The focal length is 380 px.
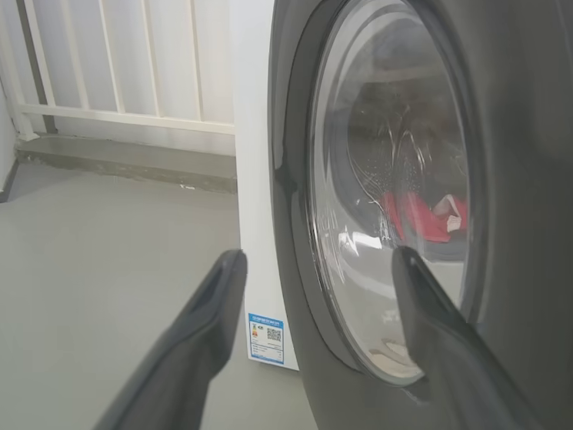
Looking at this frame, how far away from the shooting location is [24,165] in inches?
76.32

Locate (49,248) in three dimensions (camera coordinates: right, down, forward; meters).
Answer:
(-0.734, 0.105, 1.213)

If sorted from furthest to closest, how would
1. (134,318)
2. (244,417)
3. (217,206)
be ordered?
(217,206) > (134,318) > (244,417)

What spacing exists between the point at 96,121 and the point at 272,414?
1644 millimetres

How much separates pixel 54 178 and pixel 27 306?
1.02 m

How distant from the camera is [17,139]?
1862mm

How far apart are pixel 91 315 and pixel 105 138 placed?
1.19m

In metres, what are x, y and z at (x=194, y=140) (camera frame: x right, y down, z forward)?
(-0.404, -0.328, 1.713)

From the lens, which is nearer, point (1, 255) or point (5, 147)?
point (1, 255)

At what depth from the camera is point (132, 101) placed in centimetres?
166.4

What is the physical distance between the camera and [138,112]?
1677 mm

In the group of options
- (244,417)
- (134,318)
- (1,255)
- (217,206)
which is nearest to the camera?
(244,417)

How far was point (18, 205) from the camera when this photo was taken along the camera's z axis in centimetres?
152.7

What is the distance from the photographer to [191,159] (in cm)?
168.5

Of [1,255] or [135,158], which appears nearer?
[1,255]

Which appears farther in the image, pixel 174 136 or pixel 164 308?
pixel 174 136

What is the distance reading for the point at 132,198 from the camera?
5.171 feet

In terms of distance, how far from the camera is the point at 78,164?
1771 millimetres

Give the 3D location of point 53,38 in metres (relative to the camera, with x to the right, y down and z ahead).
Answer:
(-0.982, -0.745, 1.655)

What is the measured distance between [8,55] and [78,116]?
0.38 metres

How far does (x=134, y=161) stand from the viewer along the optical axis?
1.67 metres

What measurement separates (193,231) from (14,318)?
0.54m

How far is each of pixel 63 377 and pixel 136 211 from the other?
802mm
